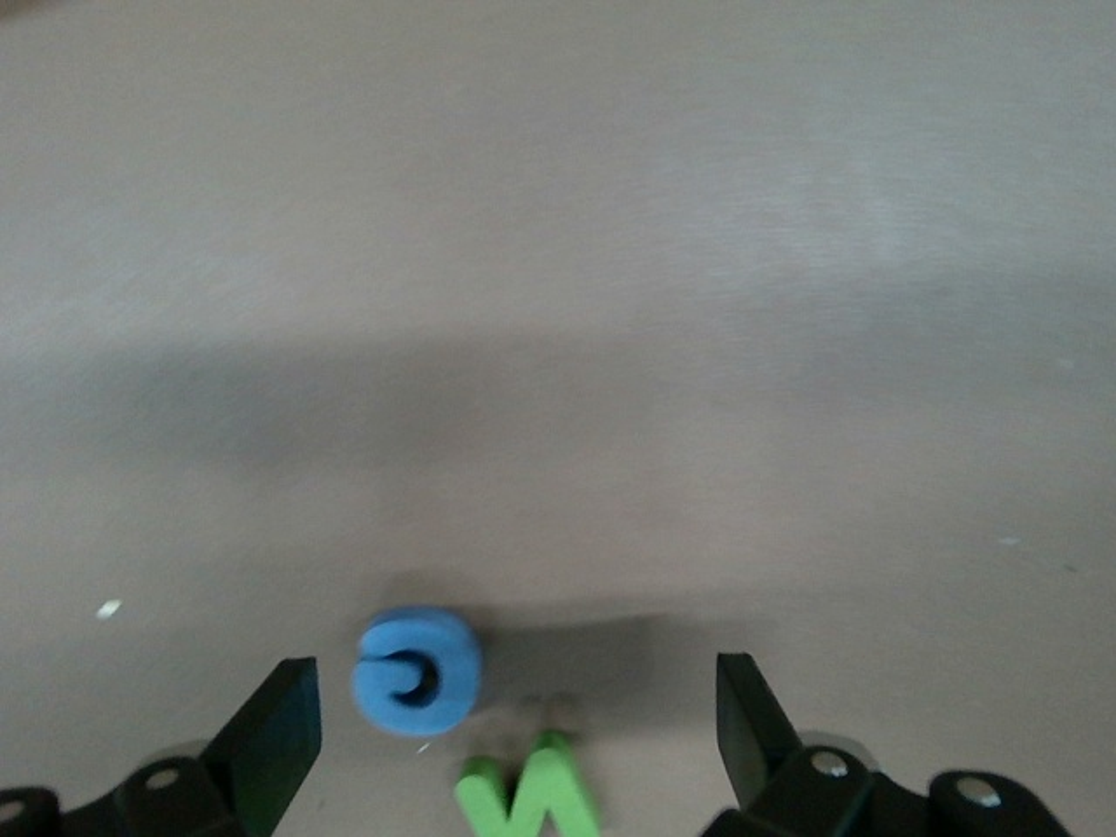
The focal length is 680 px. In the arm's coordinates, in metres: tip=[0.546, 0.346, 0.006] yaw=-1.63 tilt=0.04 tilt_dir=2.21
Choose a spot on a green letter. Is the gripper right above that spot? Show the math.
Green letter: at (532, 794)
Where the gripper would land: (520, 647)
Gap right in the image ≈ 0.003 m
Gap up in the image ≈ -0.037 m
Image right, in the arm's axes = (cos(yaw), sin(yaw)) = (cos(-1.63), sin(-1.63)) = (-0.059, -0.998)
Image up, in the arm's axes = (-sin(yaw), cos(yaw)) = (0.998, -0.059)
Move = gap right * image right + gap up * image up = 0.003 * (-0.059, -0.998) + (-0.037) * (0.998, -0.059) = (-0.037, -0.001) m
Goal = tip + move = (0.546, 0.346) + (-0.037, -0.001) = (0.509, 0.345) m
Length of the move = sqrt((-0.037)^2 + (-0.001)^2) = 0.037 m
Lined up (within 0.02 m)? 0.037 >= 0.02, so no
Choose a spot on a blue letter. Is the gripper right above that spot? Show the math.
Blue letter: at (417, 668)
Where the gripper would land: (520, 647)
Gap right in the image ≈ -0.025 m
Gap up in the image ≈ -0.001 m
Image right, in the arm's axes = (cos(yaw), sin(yaw)) = (cos(-1.63), sin(-1.63)) = (-0.059, -0.998)
Image up, in the arm's axes = (-sin(yaw), cos(yaw)) = (0.998, -0.059)
Move = gap right * image right + gap up * image up = -0.025 * (-0.059, -0.998) + (-0.001) * (0.998, -0.059) = (0.000, 0.025) m
Goal = tip + move = (0.546, 0.346) + (0.000, 0.025) = (0.546, 0.371) m
Length of the move = sqrt(0.000^2 + 0.025^2) = 0.025 m
Lined up (within 0.02 m)? 0.025 >= 0.02, so no
